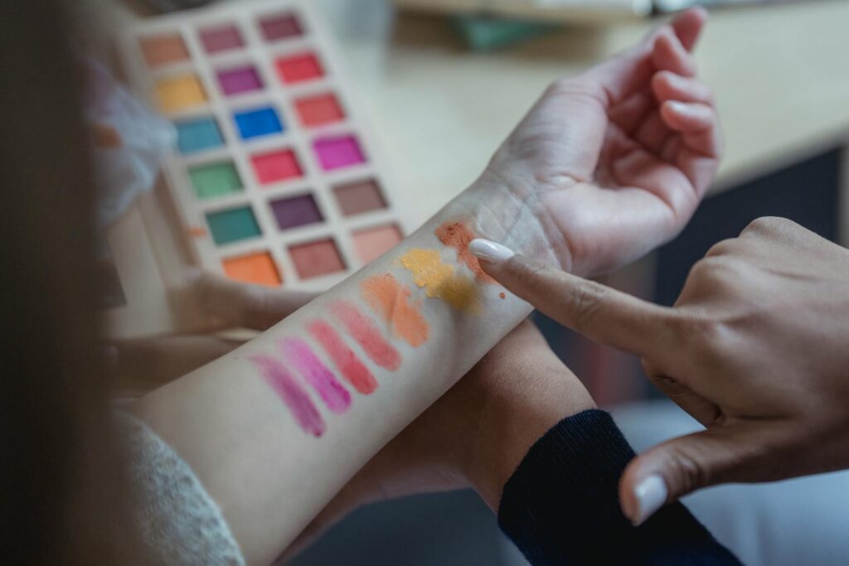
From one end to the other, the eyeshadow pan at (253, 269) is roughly 3 cm.
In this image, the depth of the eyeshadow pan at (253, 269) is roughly 62 cm.
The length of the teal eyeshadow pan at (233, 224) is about 2 cm.
